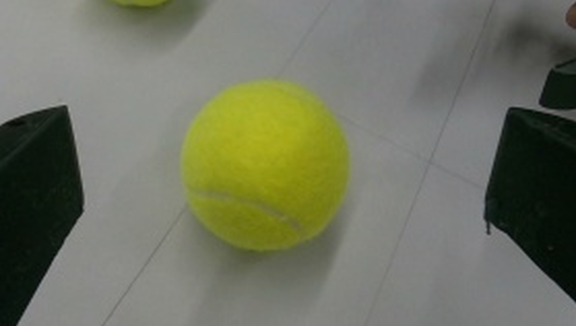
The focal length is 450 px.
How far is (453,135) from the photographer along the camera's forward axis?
0.249m

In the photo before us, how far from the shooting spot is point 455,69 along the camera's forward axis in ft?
0.904

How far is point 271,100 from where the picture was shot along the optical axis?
6.21 inches

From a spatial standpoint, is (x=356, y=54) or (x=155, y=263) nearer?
(x=155, y=263)

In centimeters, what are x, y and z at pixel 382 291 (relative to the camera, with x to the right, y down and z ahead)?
(4.1, 5.6, 19.6)

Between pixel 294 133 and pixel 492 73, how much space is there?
0.590ft

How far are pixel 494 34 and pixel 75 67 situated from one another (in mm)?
256

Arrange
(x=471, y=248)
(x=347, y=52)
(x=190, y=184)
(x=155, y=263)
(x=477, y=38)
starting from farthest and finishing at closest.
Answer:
(x=477, y=38) > (x=347, y=52) > (x=471, y=248) > (x=155, y=263) > (x=190, y=184)

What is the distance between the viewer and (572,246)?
0.077m

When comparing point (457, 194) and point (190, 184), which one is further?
point (457, 194)

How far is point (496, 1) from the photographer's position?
0.316 m

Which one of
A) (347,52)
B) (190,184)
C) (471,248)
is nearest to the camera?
(190,184)

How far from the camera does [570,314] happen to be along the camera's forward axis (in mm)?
206

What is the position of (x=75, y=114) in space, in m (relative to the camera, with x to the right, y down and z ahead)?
(-0.105, -0.024, 0.213)

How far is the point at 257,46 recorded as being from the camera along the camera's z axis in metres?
0.258

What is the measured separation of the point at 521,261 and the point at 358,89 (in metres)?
0.118

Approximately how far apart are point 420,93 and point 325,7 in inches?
3.23

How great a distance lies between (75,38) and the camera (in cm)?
23.7

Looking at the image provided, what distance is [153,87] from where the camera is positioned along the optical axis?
230 millimetres

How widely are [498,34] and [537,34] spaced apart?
2.9cm

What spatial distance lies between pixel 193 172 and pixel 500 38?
0.767 ft

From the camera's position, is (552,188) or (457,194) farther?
(457,194)

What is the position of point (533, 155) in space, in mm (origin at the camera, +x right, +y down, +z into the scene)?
(44, -1, 84)
